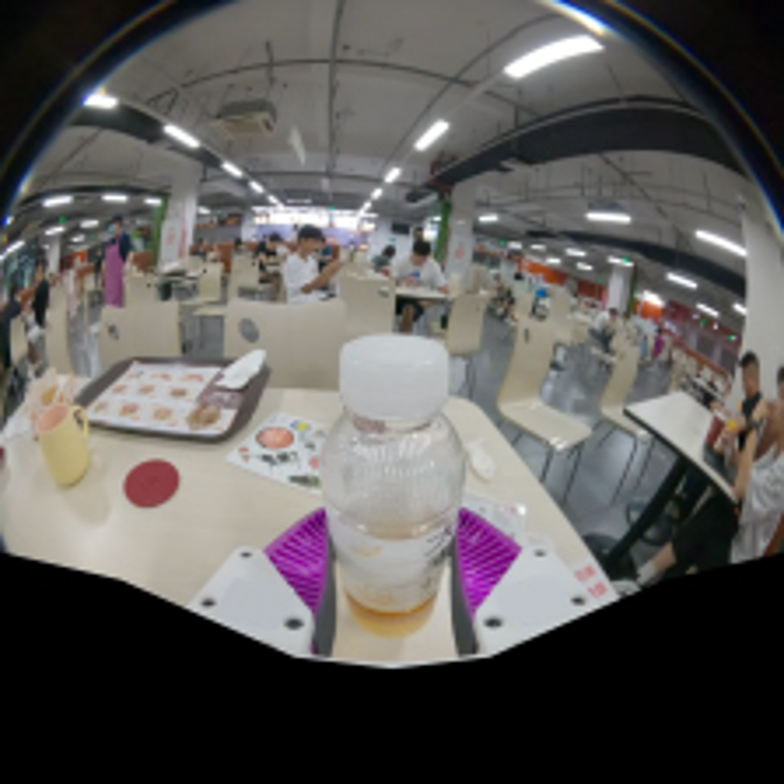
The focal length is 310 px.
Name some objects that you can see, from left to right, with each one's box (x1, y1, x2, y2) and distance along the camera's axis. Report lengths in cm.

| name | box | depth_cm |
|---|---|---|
| brown serving tray | [77, 357, 270, 444] | 44.7 |
| dark red round coaster | [126, 462, 178, 508] | 28.2 |
| beige chair | [182, 262, 224, 308] | 285.2 |
| crumpled white napkin | [217, 350, 266, 388] | 53.9 |
| beige chair | [224, 298, 346, 392] | 82.6 |
| beige chair | [340, 276, 396, 340] | 173.3 |
| beige chair | [441, 294, 490, 396] | 197.1 |
| crumpled white napkin | [466, 438, 497, 480] | 44.3 |
| beige chair | [497, 318, 592, 480] | 147.2 |
| beige chair | [595, 343, 651, 504] | 158.1 |

